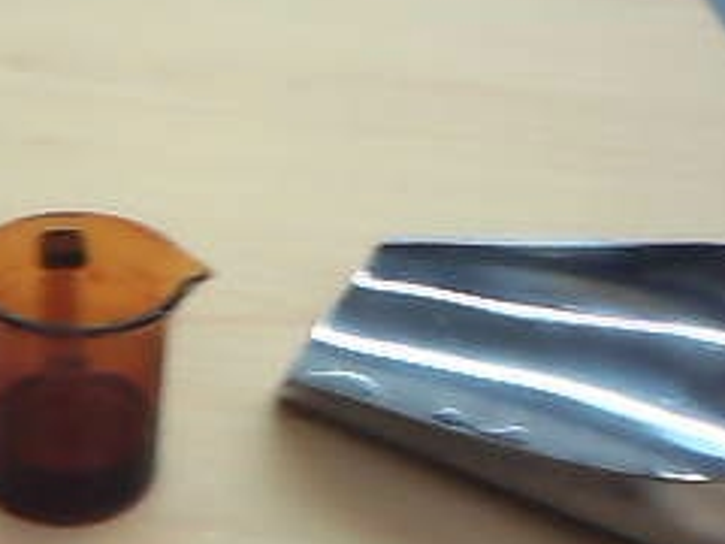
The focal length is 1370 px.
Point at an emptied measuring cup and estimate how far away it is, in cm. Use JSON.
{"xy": [67, 294], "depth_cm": 35.3}
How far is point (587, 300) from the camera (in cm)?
40.8
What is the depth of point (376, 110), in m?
0.589
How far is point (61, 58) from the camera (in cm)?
62.3
